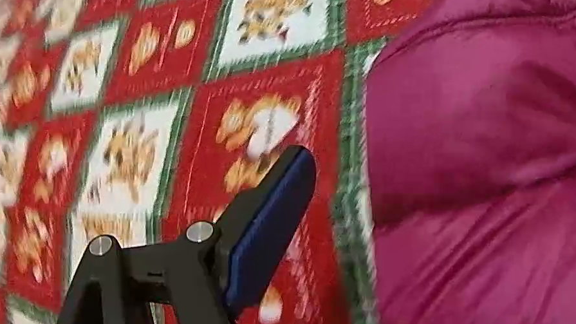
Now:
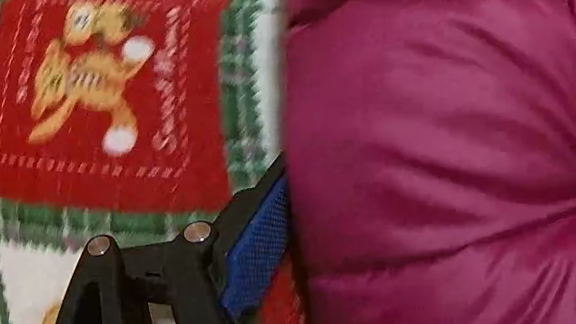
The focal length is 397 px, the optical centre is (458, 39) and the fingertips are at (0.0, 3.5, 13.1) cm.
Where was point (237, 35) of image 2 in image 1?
[346, 219]
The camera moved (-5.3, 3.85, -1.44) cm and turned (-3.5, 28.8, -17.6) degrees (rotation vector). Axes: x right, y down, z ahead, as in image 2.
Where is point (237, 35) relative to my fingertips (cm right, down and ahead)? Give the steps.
In image 1: (346, 219)
Lens distortion: large, but it mostly cancels out here
Corrected for the turn = (346, 219) rotated by (3.5, -28.8, 17.6) degrees = (4, 159)
Shift in x = 4 - 237 = -233 px
Pixels from centre = 4 - 458 = -454 px
Depth = (focal length * move right - pixels from centre * move ahead) / shift = (397 * (-5.3) - (-454) * (-1.44)) / (-233) = (-2104.1 - 653.76) / (-233) = -2757.86 / (-233) = 11.8 cm
Right of the camera: about -7.4 cm
Down from the camera: about -0.1 cm
From the fingertips = (right, down, depth) - fingertips = (-7.4, -0.1, 11.8) - (0.0, 3.5, 13.1) = (-7.4, -3.6, -1.3) cm
Between the fingers? no
